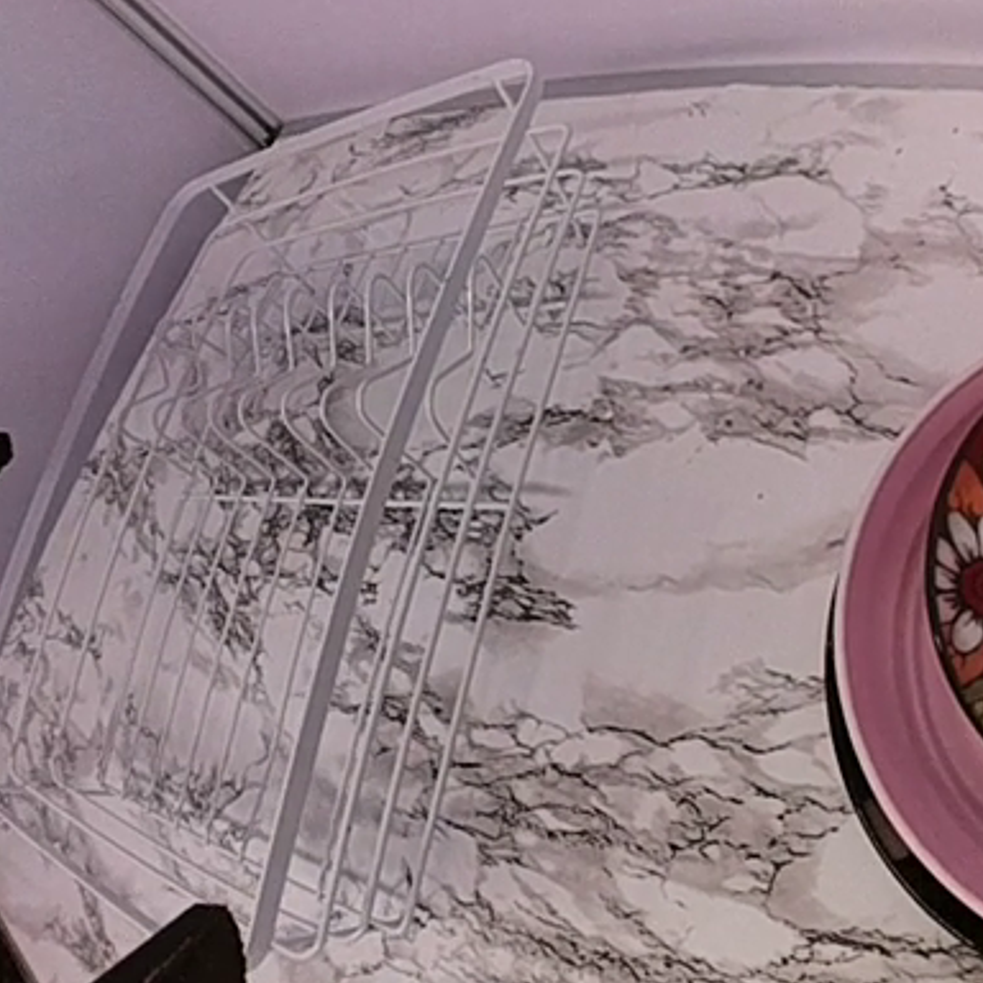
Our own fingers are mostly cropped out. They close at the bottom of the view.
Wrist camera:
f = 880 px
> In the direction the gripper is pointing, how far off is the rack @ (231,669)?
32.6 centimetres.
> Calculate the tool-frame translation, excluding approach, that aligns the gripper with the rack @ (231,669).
21.9 centimetres to the left; 20.4 centimetres down.
